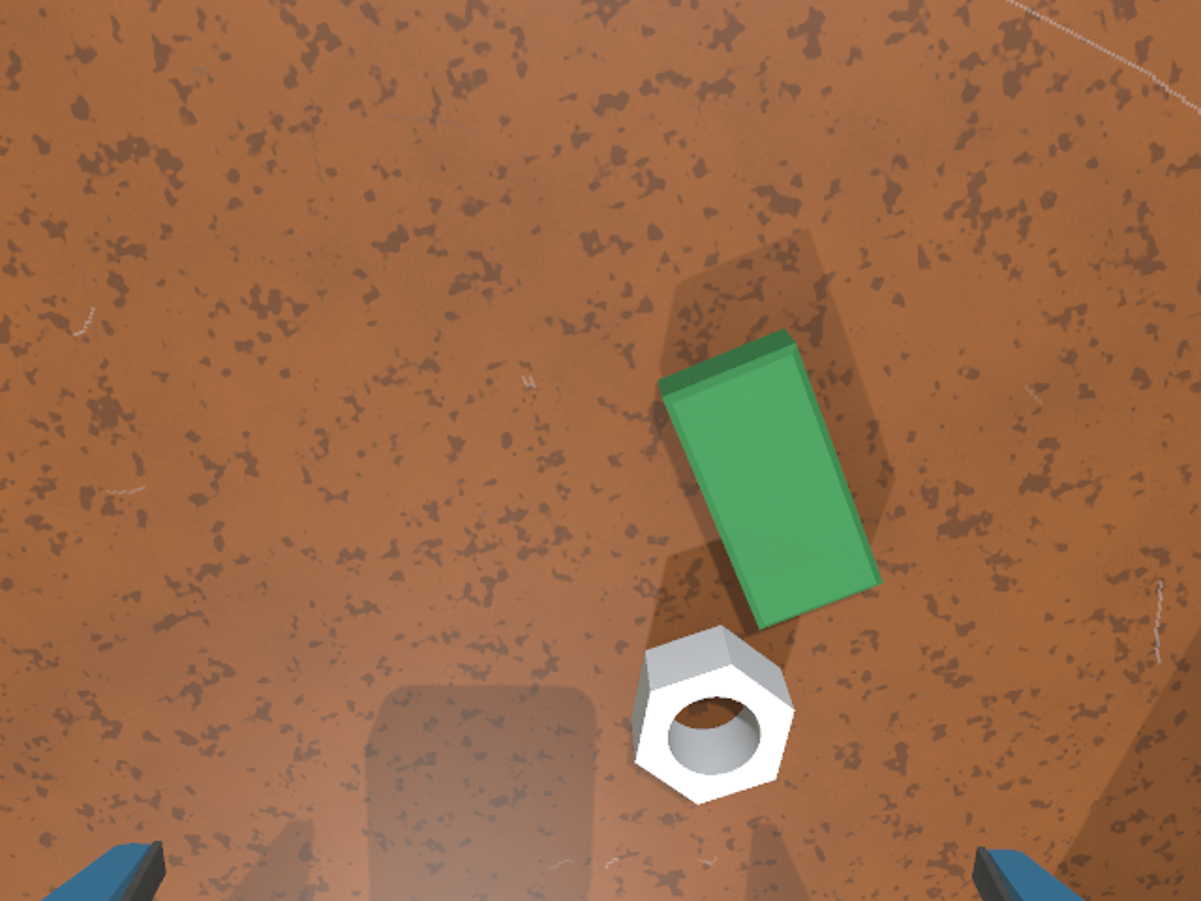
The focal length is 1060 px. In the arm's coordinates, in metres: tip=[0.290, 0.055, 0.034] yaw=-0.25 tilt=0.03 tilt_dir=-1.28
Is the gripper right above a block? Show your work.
Block: at (772, 477)
Spot straight below the gripper: (571, 483)
Error right in the picture ≈ 0.040 m
Error up in the picture ≈ 0.008 m
Picture right, in the arm's axes = (cos(yaw), sin(yaw)) = (cos(-0.25), sin(-0.25)) = (0.969, -0.247)
Picture up, in the arm's axes = (-sin(yaw), cos(yaw)) = (0.247, 0.969)
Move = error right * picture right + error up * picture up = 0.040 * (0.969, -0.247) + 0.008 * (0.247, 0.969) = (0.041, -0.002) m
New position = tip + move = (0.290, 0.055) + (0.041, -0.002) = (0.331, 0.053) m
Length of the move = sqrt(0.041^2 + (-0.002)^2) = 0.041 m
Lined up (within 0.02 m)? 0.041 >= 0.02, so no
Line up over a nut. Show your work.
Nut: at (723, 746)
Spot straight below the gripper: (571, 483)
Error right in the picture ≈ 0.035 m
Error up in the picture ≈ -0.062 m
Picture right, in the arm's axes = (cos(yaw), sin(yaw)) = (cos(-0.25), sin(-0.25)) = (0.969, -0.247)
Picture up, in the arm's axes = (-sin(yaw), cos(yaw)) = (0.247, 0.969)
Move = error right * picture right + error up * picture up = 0.035 * (0.969, -0.247) + (-0.062) * (0.247, 0.969) = (0.019, -0.069) m
New position = tip + move = (0.290, 0.055) + (0.019, -0.069) = (0.309, -0.014) m
Length of the move = sqrt(0.019^2 + (-0.069)^2) = 0.072 m
Lined up to begin with (within 0.02 m)? 0.072 >= 0.02, so no
